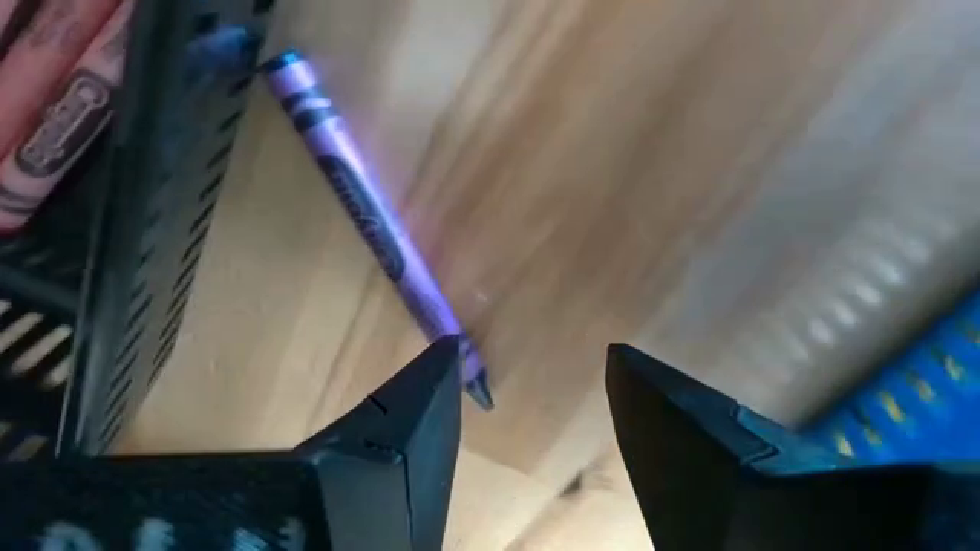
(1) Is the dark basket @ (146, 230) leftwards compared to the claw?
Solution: Yes.
